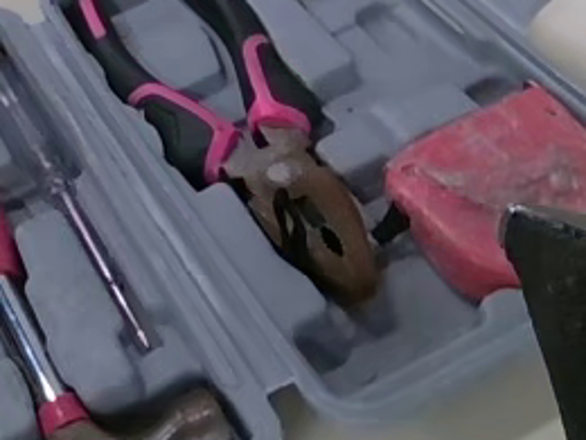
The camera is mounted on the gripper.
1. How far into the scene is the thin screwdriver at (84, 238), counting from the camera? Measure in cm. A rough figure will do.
Depth: 25 cm.
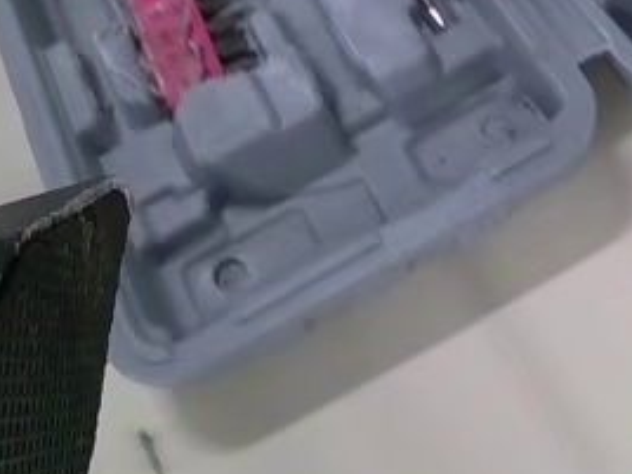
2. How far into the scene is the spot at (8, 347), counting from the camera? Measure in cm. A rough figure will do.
Depth: 7 cm.
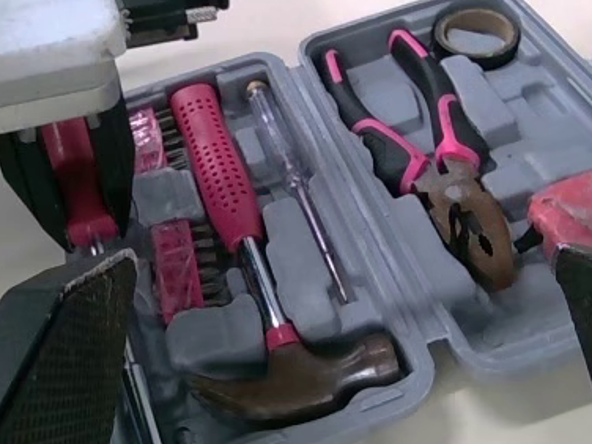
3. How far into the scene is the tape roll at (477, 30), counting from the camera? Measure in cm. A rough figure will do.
Depth: 32 cm.
